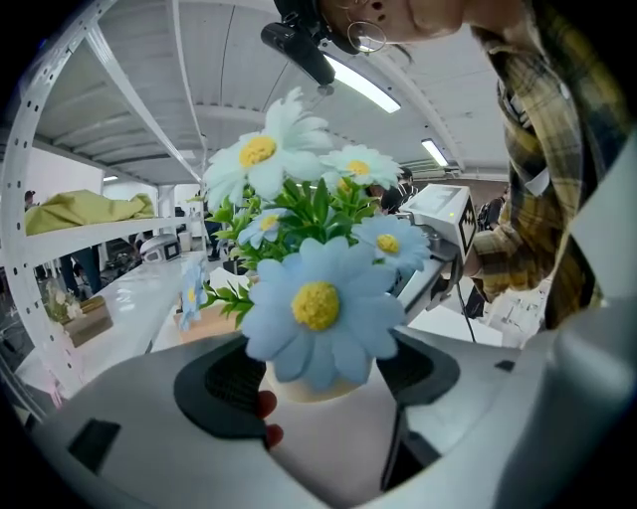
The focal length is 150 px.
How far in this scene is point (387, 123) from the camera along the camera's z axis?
2.082 m

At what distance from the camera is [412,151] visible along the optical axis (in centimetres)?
283.0

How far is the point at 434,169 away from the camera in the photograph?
120.35 inches

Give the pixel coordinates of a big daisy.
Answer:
(319,304)

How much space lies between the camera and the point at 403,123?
1.968 metres

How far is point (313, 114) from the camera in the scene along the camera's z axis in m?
2.074

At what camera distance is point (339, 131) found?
2.555 m

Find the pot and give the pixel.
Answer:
(298,387)

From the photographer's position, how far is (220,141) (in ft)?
8.629

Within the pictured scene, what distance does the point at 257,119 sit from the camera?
198.8 cm
